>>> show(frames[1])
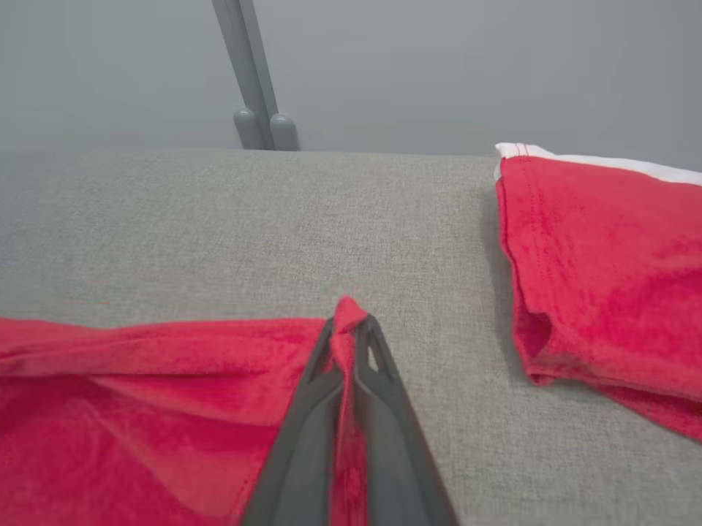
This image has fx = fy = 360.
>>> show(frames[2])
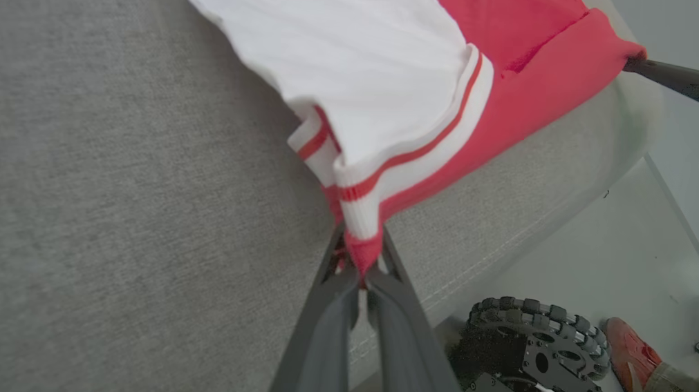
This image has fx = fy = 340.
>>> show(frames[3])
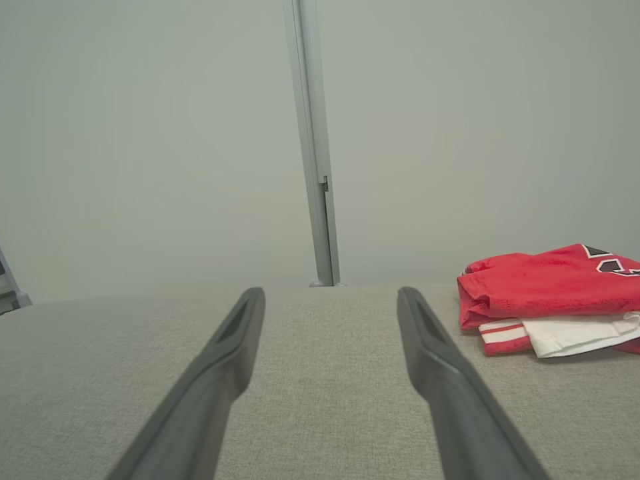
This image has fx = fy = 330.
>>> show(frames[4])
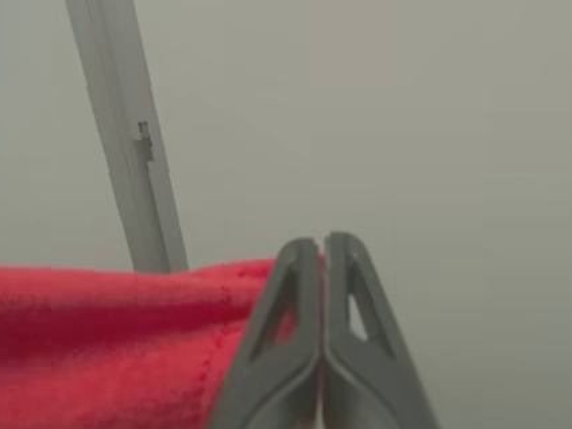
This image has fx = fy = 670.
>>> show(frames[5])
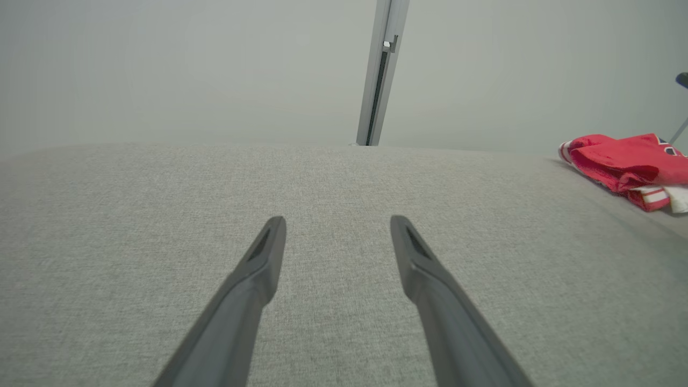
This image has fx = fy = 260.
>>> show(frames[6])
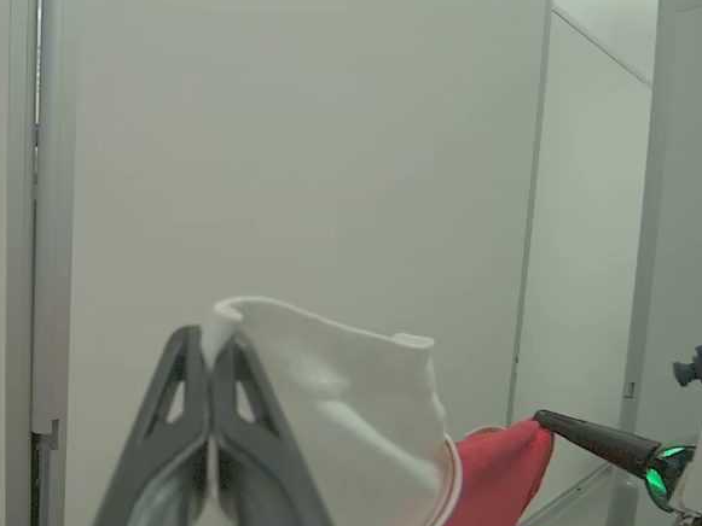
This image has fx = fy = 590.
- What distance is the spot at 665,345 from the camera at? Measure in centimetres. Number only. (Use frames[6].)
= 120.1
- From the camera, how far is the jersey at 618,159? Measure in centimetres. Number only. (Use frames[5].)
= 36.1
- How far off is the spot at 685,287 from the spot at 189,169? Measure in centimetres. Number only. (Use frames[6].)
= 93.6
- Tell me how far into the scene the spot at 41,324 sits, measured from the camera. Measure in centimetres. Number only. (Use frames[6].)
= 57.3
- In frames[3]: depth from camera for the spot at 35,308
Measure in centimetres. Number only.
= 57.8
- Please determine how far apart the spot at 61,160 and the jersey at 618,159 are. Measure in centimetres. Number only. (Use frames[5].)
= 73.1
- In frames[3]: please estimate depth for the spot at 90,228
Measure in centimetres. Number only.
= 92.2
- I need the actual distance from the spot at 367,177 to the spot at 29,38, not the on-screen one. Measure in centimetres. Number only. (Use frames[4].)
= 30.5
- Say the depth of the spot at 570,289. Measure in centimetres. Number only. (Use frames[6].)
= 124.8
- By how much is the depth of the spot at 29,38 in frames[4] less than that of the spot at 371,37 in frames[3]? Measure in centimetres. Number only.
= 9.3
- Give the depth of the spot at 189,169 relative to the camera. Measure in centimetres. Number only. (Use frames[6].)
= 68.9
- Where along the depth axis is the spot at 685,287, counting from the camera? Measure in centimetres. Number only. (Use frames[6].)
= 118.1
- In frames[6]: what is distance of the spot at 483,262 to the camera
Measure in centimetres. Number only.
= 113.6
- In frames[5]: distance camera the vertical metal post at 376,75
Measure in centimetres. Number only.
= 62.8
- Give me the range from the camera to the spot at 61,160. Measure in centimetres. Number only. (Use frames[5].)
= 28.3
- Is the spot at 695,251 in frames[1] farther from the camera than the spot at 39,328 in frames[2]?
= Yes.
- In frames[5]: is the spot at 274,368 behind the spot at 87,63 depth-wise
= No.
